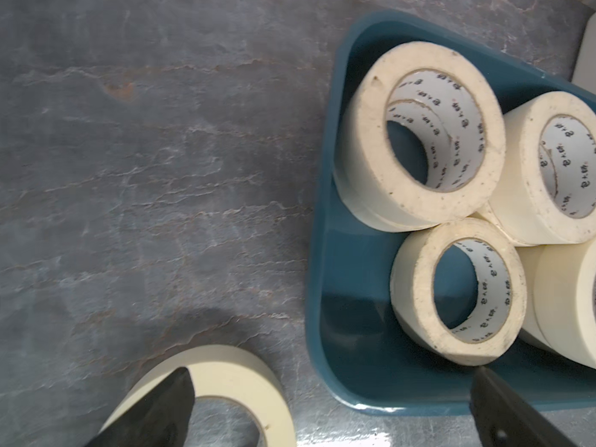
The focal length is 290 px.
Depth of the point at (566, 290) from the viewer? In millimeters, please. 211 millimeters
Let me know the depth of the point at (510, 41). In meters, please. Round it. 0.31 meters
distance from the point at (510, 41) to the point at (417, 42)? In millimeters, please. 231 millimeters
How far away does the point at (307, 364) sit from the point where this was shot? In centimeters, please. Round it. 23 centimeters
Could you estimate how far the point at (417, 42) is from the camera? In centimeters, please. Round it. 18 centimeters
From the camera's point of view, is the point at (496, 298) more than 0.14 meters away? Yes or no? Yes
